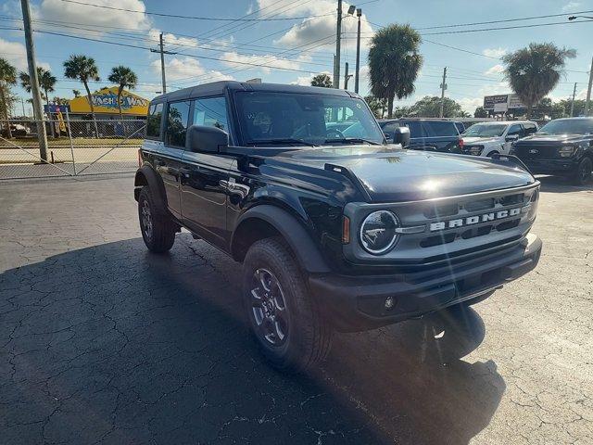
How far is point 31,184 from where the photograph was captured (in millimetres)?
11414

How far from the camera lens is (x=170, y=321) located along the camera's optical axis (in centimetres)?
350

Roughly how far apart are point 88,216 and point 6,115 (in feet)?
129

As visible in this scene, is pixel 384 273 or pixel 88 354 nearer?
pixel 384 273

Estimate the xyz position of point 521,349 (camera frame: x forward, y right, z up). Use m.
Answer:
(3.05, 1.70, -0.96)

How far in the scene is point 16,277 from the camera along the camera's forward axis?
14.6ft

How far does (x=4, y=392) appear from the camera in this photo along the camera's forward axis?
2.54 m

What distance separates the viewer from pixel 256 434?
222cm

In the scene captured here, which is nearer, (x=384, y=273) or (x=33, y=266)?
(x=384, y=273)

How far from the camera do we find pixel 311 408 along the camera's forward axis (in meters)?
2.43

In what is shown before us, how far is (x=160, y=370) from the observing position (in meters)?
2.79

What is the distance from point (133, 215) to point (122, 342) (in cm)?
496

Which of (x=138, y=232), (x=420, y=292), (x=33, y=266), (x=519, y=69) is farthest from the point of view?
(x=519, y=69)

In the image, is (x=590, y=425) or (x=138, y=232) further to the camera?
(x=138, y=232)

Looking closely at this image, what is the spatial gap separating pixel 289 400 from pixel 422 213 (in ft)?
4.59

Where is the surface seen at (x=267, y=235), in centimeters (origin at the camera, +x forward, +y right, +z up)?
(295, -21, -9)

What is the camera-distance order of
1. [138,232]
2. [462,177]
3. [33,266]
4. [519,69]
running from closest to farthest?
1. [462,177]
2. [33,266]
3. [138,232]
4. [519,69]

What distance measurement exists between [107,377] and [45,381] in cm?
39

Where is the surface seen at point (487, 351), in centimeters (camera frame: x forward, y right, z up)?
(303, 144, -97)

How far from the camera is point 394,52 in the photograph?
28.9m

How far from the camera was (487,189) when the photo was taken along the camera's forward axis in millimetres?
2609

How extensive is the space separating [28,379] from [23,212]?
628 centimetres

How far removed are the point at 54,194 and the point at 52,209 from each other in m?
2.11
